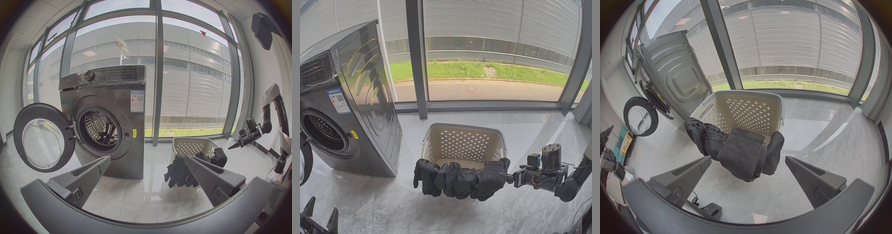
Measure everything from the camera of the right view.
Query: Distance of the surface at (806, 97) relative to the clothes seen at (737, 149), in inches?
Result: 36.6 inches.
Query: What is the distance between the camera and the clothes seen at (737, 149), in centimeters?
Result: 16.0 centimeters.
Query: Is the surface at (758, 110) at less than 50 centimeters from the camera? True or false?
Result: True.
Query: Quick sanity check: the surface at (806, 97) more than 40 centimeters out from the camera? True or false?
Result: True.
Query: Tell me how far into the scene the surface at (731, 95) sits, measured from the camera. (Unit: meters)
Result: 0.413 meters.
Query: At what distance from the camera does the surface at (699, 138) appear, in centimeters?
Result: 23.6 centimeters.
